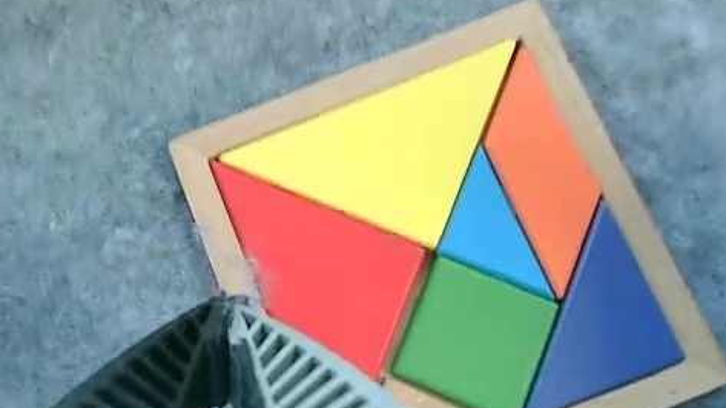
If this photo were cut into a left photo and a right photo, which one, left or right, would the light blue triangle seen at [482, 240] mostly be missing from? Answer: left
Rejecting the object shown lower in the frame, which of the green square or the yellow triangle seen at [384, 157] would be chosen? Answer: the yellow triangle
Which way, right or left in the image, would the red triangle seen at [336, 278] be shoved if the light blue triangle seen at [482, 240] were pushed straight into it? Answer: left
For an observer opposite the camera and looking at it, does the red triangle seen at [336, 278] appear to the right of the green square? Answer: yes
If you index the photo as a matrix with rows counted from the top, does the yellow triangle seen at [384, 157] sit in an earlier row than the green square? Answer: yes
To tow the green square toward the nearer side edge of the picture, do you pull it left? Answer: no
